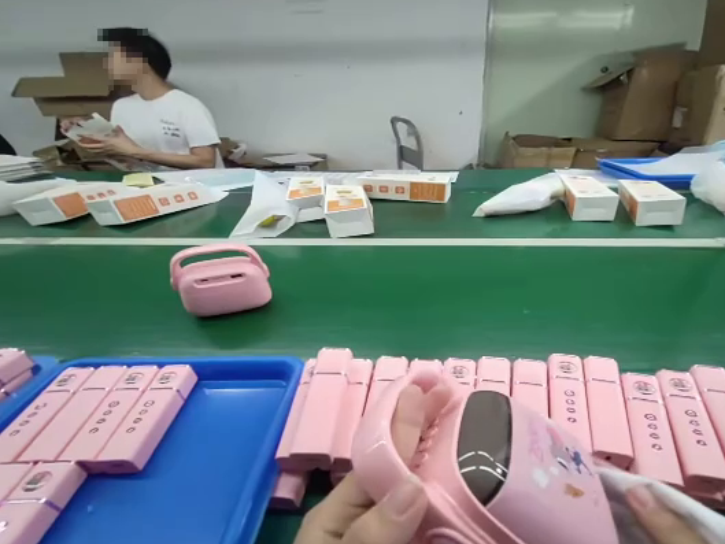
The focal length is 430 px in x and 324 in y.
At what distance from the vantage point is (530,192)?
36.04 inches

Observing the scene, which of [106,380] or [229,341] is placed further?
[229,341]

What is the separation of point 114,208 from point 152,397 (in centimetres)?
75.3

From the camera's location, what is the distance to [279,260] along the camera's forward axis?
873 millimetres

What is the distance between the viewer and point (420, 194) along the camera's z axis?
1.060 metres

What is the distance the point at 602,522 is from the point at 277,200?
907 mm

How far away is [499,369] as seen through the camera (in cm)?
37.7

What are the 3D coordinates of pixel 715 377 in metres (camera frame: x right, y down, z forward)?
(0.309, 0.123, 0.338)

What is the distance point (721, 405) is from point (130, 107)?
2.159 m

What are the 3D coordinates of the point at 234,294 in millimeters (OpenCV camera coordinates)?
(-163, 40, 587)

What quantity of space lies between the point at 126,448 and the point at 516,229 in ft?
2.758

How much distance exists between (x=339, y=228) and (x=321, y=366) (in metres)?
0.531

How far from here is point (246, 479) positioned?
1.044 feet

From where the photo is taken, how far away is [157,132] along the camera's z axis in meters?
1.883

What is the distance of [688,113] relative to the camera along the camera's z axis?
243.4cm

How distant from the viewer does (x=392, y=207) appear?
3.501 ft

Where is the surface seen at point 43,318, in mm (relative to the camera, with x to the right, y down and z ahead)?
(-975, 194, 1467)

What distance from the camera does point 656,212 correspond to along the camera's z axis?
2.651 feet

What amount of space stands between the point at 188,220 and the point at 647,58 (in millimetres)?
2848
